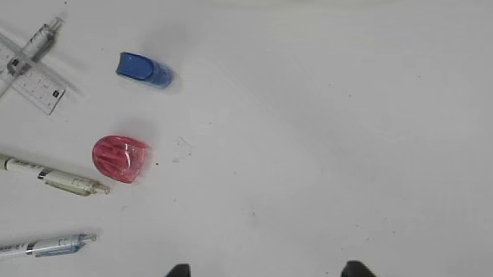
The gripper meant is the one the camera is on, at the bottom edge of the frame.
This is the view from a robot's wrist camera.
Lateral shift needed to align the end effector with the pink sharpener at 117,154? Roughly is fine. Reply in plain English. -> I'd say 12 cm left.
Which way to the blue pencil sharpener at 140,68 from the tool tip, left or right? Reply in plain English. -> The blue pencil sharpener at 140,68? left.
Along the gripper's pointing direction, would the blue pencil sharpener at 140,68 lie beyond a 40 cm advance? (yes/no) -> no
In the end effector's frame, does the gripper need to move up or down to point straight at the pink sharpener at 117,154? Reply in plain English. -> Move down.
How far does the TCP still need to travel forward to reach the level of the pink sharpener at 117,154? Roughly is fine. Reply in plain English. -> Something like 24 cm.
